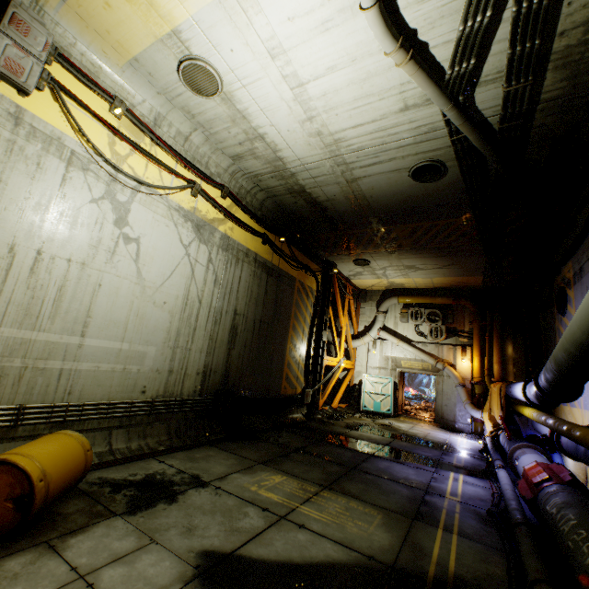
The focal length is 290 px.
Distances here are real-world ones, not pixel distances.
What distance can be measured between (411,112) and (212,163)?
194 inches

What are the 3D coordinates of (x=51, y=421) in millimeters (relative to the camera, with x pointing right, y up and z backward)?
(-3969, -2071, -4820)

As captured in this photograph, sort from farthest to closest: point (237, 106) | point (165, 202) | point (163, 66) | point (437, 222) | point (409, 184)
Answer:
point (437, 222) > point (409, 184) > point (165, 202) > point (237, 106) > point (163, 66)

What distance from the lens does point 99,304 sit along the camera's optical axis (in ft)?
18.0

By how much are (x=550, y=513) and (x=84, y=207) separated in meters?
8.75

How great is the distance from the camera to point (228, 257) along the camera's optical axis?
841cm

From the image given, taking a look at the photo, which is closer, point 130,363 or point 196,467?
point 196,467

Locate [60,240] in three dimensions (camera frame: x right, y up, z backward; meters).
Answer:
(-3.94, 0.91, -4.95)

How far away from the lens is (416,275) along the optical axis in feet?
48.6

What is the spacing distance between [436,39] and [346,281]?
12.2 metres

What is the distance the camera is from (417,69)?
15.4 ft

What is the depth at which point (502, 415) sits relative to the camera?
9727 millimetres

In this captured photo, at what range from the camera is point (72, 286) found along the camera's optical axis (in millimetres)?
5098

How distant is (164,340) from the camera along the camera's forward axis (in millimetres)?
6633

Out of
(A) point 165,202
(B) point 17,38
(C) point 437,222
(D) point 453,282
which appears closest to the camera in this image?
(B) point 17,38

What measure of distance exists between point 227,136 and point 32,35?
3527mm

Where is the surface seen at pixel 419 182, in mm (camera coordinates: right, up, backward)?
(3244, 2908, -7660)

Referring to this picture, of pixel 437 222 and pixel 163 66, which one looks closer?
pixel 163 66

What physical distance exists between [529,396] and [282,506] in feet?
17.3

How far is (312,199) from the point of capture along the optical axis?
30.4 feet

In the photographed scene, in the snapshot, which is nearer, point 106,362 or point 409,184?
point 106,362

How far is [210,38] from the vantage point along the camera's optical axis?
16.1ft

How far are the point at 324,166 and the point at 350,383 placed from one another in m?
13.2
